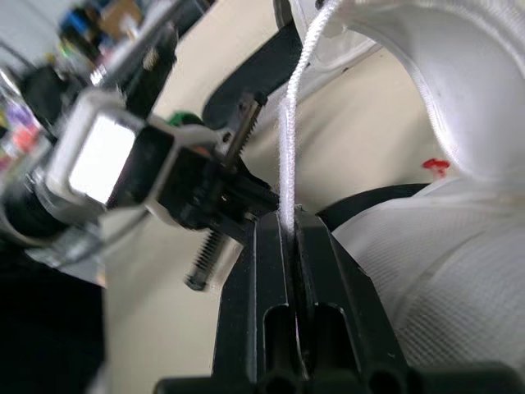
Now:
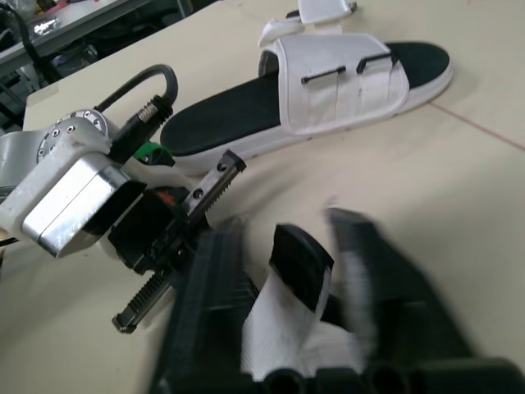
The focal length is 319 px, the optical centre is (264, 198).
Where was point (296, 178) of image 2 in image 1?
[340, 112]
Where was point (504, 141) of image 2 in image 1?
out of view
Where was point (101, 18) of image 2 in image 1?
[140, 51]
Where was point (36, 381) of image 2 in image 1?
[143, 351]
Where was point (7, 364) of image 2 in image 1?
[120, 343]
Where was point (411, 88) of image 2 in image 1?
out of view
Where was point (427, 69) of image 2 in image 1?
out of view
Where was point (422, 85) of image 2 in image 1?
out of view
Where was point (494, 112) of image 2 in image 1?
out of view
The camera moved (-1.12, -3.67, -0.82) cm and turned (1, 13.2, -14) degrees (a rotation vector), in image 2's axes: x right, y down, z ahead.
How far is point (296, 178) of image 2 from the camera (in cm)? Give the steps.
Match in image 1: (340, 112)
Lens distortion: small
Corrected for the turn = (340, 112) rotated by (-1, -13.2, 14) degrees = (283, 132)
Shift in y = 132 − 178 = -46 px
Pixels from centre = 132 − 198 = -66 px
Depth = (focal length × move down − pixels from centre × move ahead) / shift = (319 × (-3.67) − (-66) × (-0.82)) / (-46) = (-1170.73 − 54.12) / (-46) = -1224.85 / (-46) = 26.6 cm
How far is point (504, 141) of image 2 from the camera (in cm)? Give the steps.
Match in image 1: out of view, so can't triangulate
Estimated depth ≈ 23.8 cm
